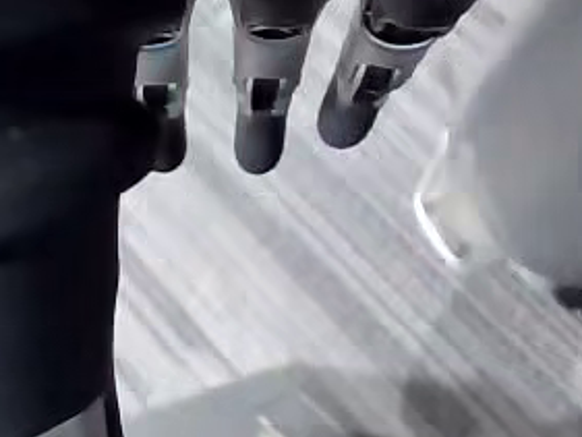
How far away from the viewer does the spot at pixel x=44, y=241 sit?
The spot at pixel x=44, y=241 is at a depth of 4.9 centimetres.
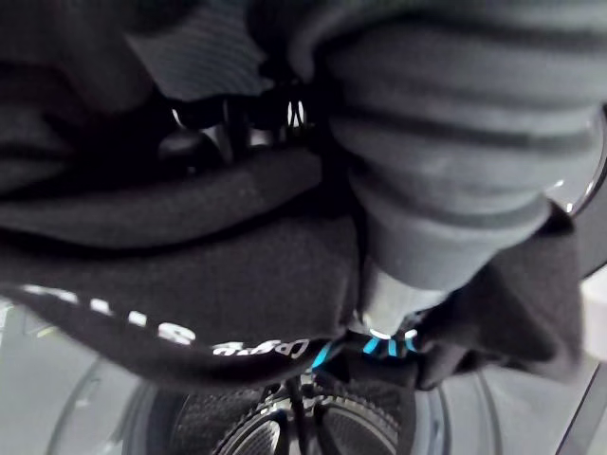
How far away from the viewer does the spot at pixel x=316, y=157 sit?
The spot at pixel x=316, y=157 is at a depth of 7.8 centimetres.
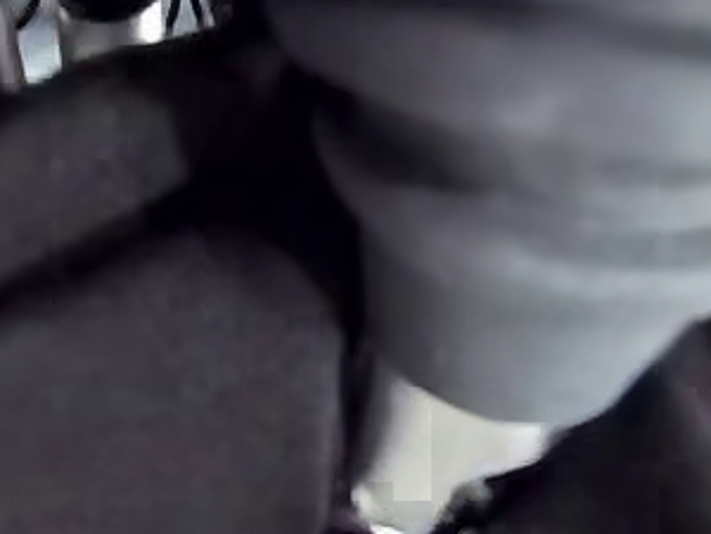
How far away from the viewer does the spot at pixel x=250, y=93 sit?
The spot at pixel x=250, y=93 is at a depth of 8.0 centimetres.
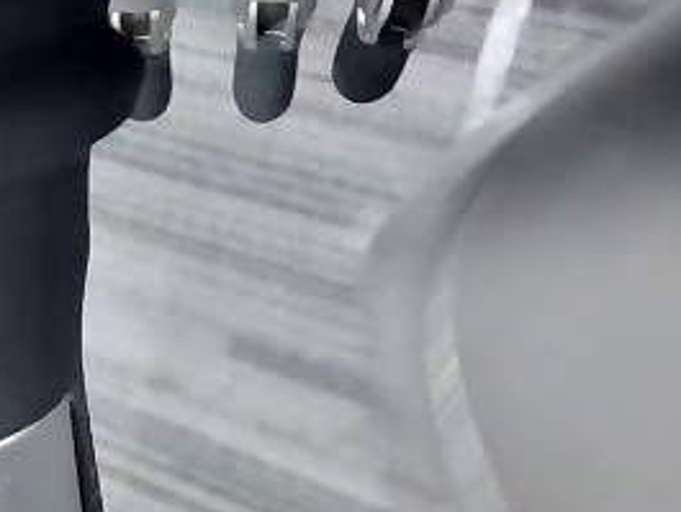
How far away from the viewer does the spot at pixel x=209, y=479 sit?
The spot at pixel x=209, y=479 is at a depth of 67.8 centimetres.
